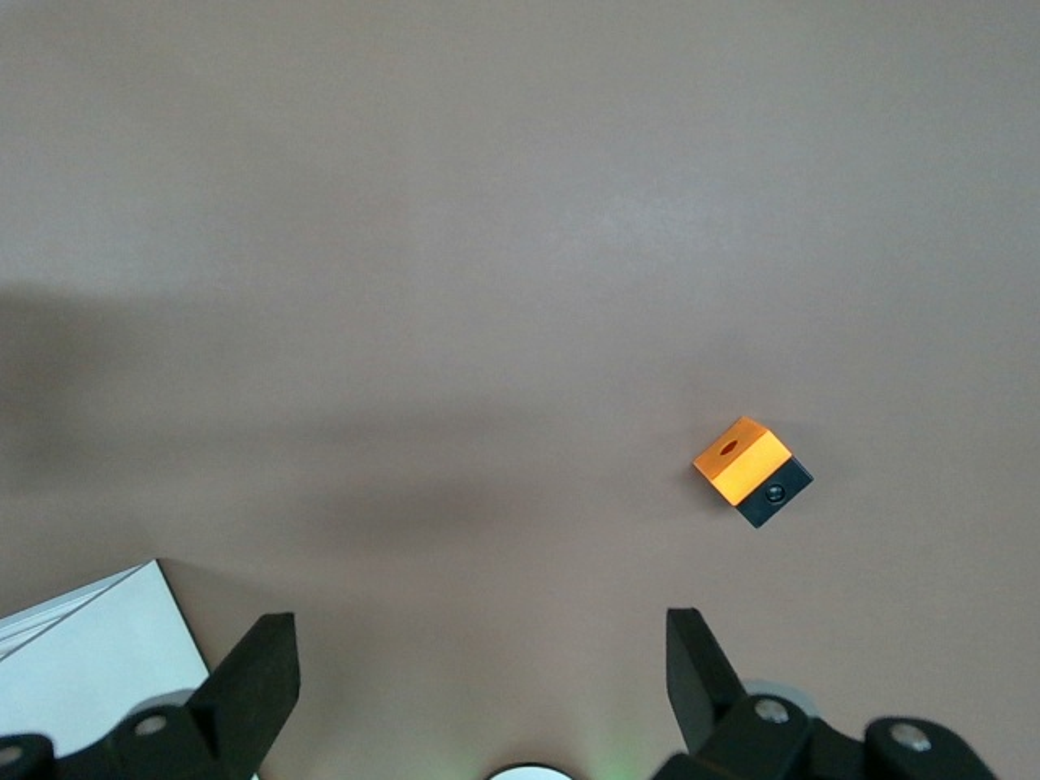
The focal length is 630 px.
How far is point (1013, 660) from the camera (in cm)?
67.6
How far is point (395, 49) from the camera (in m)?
0.60
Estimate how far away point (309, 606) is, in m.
0.69
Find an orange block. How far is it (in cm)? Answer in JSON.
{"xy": [745, 455], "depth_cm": 57.6}
